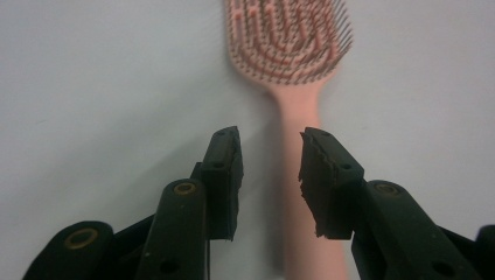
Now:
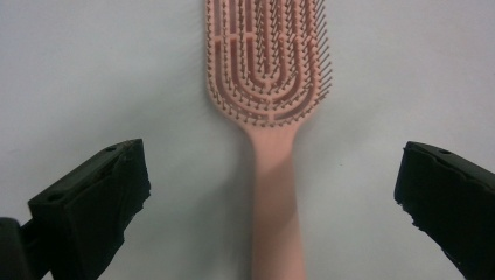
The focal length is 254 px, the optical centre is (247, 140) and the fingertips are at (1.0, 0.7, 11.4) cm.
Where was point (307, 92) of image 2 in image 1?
[327, 52]
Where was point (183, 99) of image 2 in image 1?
[206, 69]
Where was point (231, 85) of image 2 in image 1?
[253, 51]
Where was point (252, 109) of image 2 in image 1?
[275, 70]
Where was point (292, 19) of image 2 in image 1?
out of view
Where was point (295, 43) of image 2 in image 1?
[312, 12]
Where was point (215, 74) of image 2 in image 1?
[237, 43]
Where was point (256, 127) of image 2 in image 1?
[280, 85]
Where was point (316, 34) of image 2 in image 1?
[331, 5]
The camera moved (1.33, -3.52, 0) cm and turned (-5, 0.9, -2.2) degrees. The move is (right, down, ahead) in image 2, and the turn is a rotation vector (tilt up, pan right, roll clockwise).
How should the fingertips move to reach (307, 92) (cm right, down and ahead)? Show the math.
Match in image 1: (327, 52)
Lens distortion: small
Without the rotation = (327, 52) rotated by (5, -0.9, 2.2) degrees = (329, 30)
Parallax in y = 30 − 92 = -62 px
Pixels from centre = 30 − 140 = -110 px
Depth = (focal length × move down − pixels from centre × move ahead) ÷ parallax = (254 × (-3.52) − (-110) × 0) ÷ (-62) = (-894.08 − 0) ÷ (-62) = -894.08 ÷ (-62) = 14.4 cm
Right of the camera = (x − centre x) × depth ÷ focal length = (307 − 247) × 14.4 ÷ 254 = 3.4 cm
Down from the camera = (y − centre y) × depth ÷ focal length = (92 − 140) × 14.4 ÷ 254 = -2.7 cm
Offset = (right, down, depth) − fingertips = (3.4, -2.7, 14.4) − (1.0, 0.7, 11.4) = (2.4, -3.4, 3.0) cm
Between the fingers? no
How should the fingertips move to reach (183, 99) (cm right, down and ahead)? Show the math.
Match in image 1: (206, 69)
Lens distortion: small
Without the rotation = (206, 69) rotated by (5, -0.9, 2.2) degrees = (204, 43)
Parallax in y = 43 − 99 = -56 px
Pixels from centre = 43 − 140 = -97 px
Depth = (focal length × move down − pixels from centre × move ahead) ÷ parallax = (254 × (-3.52) − (-97) × 0) ÷ (-56) = (-894.08 − 0) ÷ (-56) = -894.08 ÷ (-56) = 16.0 cm
Right of the camera = (x − centre x) × depth ÷ focal length = (183 − 247) × 16.0 ÷ 254 = -4.0 cm
Down from the camera = (y − centre y) × depth ÷ focal length = (99 − 140) × 16.0 ÷ 254 = -2.6 cm
Offset = (right, down, depth) − fingertips = (-4.0, -2.6, 16.0) − (1.0, 0.7, 11.4) = (-5.0, -3.3, 4.6) cm
Between the fingers? no
